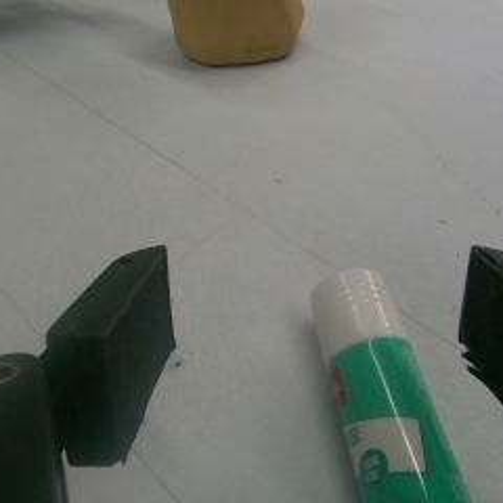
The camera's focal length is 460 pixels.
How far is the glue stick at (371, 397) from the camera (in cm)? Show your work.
Physical span ≈ 2.4 cm
Edges: (339, 409), (424, 380)
Span in pixels = sqrt((424 - 339)^2 + (409 - 380)^2) = 90 px
Distance = focal length * physical span / span in pixels = 460 * 2.4 / 90 = 12.3 cm
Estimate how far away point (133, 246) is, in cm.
18.7
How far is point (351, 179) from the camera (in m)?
0.21
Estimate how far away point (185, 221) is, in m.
0.20
